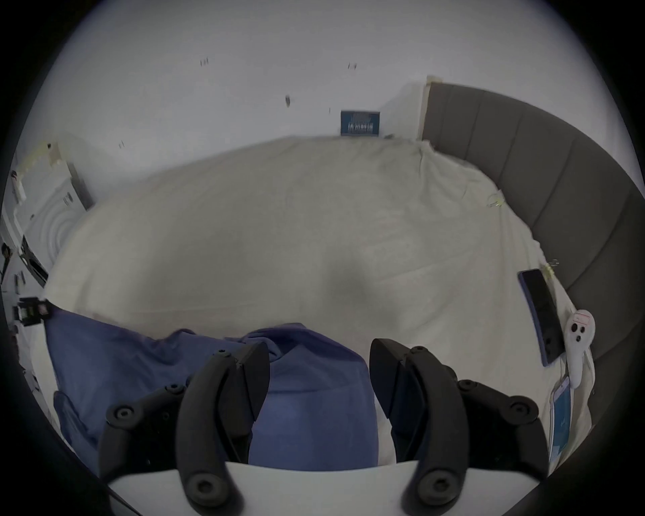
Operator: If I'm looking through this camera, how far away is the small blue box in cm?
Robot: 69.9
